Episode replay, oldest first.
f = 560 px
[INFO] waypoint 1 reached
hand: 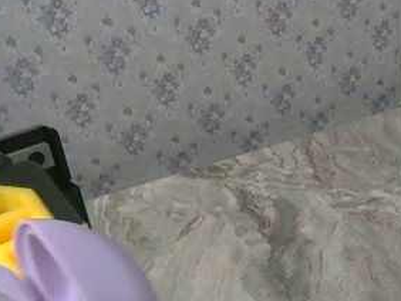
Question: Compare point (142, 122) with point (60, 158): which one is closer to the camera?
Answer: Point (60, 158)

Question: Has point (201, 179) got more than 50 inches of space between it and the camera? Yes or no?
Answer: No

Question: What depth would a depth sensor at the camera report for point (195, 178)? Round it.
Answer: 30 inches

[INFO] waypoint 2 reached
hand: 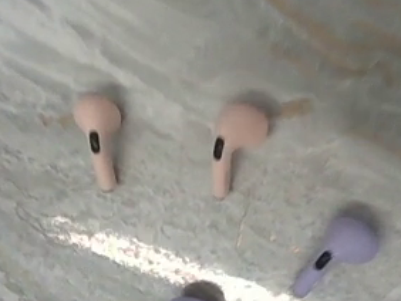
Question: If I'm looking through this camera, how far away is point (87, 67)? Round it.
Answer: 8 inches

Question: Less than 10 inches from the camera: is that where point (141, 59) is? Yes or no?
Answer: Yes

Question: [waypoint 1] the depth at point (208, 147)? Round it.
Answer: 33 inches

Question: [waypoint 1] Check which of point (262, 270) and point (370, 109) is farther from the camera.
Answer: Point (370, 109)

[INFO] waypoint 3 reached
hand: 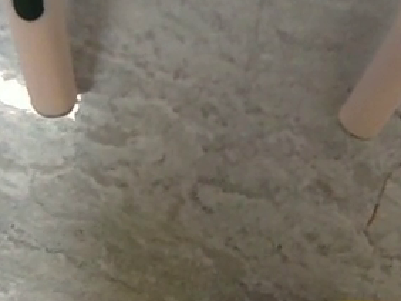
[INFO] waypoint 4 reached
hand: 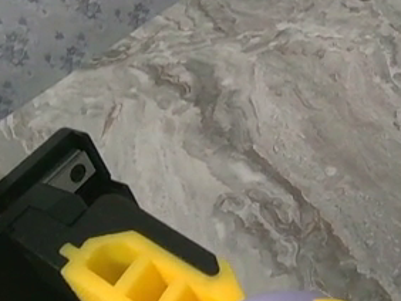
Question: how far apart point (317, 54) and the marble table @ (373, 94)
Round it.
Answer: 4 inches

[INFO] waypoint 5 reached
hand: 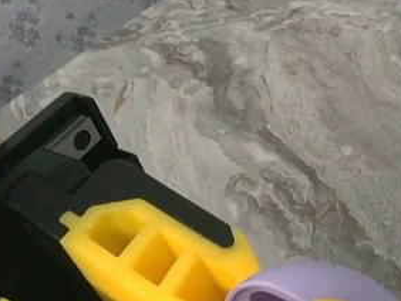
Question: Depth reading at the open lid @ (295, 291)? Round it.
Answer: 4 inches

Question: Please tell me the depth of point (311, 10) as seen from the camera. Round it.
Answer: 25 inches

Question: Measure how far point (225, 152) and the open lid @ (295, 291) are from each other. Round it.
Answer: 17 inches

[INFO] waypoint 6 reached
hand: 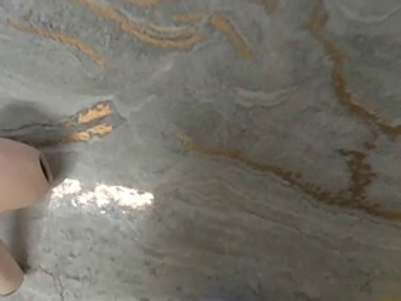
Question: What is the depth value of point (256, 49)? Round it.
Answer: 3 inches

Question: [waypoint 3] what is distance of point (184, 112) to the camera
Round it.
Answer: 3 inches

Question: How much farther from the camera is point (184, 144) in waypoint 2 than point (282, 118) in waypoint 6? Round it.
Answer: 4 inches

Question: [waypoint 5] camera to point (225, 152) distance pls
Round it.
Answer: 21 inches

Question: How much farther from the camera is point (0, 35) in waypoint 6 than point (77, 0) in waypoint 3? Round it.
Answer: 1 inch

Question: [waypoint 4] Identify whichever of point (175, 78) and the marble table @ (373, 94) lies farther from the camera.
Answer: Point (175, 78)

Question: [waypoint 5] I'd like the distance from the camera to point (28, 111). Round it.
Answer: 26 inches

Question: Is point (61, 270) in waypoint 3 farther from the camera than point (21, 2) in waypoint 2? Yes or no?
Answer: No

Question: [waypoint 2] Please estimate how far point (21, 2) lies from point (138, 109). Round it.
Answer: 2 inches

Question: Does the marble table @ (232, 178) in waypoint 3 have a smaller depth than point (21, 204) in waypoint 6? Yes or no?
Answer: Yes

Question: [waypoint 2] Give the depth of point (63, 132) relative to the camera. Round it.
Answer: 8 inches

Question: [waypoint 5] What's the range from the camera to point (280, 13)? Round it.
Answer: 25 inches

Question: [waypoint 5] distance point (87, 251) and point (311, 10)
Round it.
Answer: 22 inches

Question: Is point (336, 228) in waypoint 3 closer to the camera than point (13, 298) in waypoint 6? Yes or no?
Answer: Yes

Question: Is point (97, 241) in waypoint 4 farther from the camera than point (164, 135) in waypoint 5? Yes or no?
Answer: No

